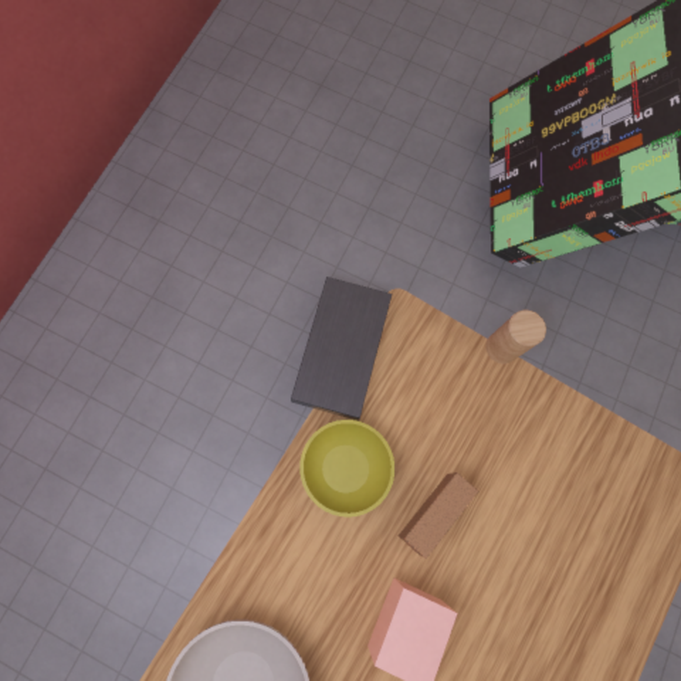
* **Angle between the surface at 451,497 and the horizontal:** 1 degree
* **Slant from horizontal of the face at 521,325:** 0 degrees
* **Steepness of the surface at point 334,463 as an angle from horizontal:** 0 degrees
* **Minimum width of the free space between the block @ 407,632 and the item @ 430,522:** 1.0 inches
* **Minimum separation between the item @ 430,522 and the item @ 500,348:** 4.6 inches
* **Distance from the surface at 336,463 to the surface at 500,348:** 7.1 inches
